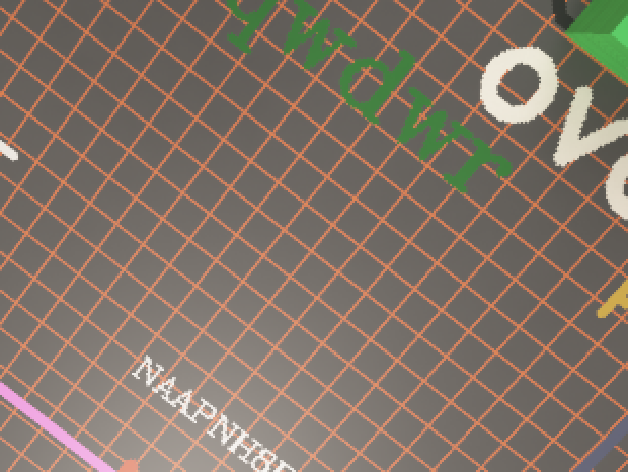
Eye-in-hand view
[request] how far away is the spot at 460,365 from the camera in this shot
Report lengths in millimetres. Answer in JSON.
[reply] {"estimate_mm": 223}
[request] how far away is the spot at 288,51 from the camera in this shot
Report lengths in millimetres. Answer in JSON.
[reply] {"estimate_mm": 207}
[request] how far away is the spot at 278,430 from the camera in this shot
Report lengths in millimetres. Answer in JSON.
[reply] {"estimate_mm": 229}
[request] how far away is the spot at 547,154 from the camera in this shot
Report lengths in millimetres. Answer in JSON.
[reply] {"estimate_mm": 211}
